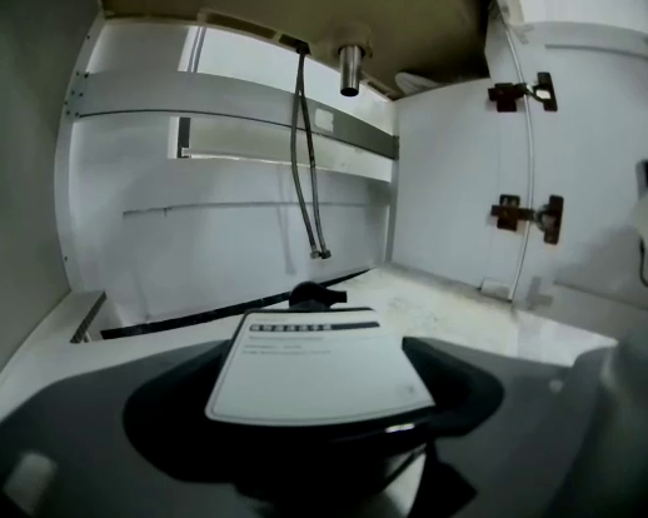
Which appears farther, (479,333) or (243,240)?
(243,240)

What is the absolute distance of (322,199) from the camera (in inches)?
20.22

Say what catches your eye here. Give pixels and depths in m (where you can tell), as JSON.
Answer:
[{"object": "drain pipe", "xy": [349, 68]}, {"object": "thin hose", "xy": [312, 164], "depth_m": 0.369}, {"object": "white label", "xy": [320, 365]}]

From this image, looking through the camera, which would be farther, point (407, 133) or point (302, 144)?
point (302, 144)

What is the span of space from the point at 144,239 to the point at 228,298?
0.234m

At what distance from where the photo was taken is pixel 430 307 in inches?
9.11

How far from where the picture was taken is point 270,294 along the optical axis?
510 millimetres

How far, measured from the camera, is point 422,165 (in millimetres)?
304

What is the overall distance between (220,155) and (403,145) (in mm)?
453

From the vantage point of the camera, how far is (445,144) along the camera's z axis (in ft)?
0.852

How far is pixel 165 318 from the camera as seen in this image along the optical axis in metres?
0.350

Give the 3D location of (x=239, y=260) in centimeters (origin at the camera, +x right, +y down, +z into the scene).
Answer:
(-20.2, 0.6, 42.9)

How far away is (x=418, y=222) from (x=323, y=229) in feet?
0.932

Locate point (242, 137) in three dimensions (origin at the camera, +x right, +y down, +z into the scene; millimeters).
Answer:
(-226, -337, 437)

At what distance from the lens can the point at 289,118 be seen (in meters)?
0.348

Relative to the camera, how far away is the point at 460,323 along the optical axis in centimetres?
19.5

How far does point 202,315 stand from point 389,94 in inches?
35.64

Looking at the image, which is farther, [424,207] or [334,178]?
[334,178]
